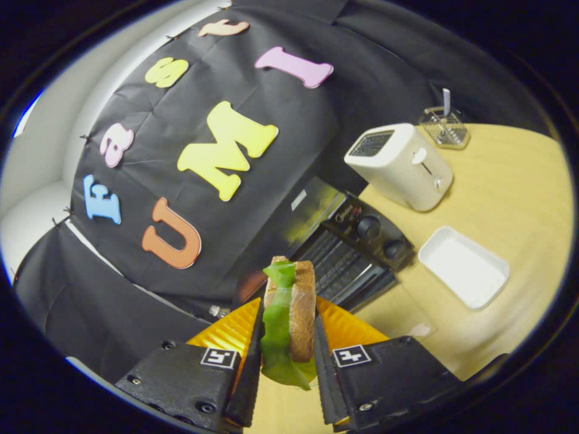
(1) How far does the camera sit from the spot at (337, 117)?
Solution: 58.8 centimetres or so.
(2) What distance separates the spot at (195, 225) from the camera?
Solution: Depth: 74.7 centimetres.
(3) how far away is the spot at (195, 225) from the spot at (337, 117)
Solution: roughly 73.4 centimetres
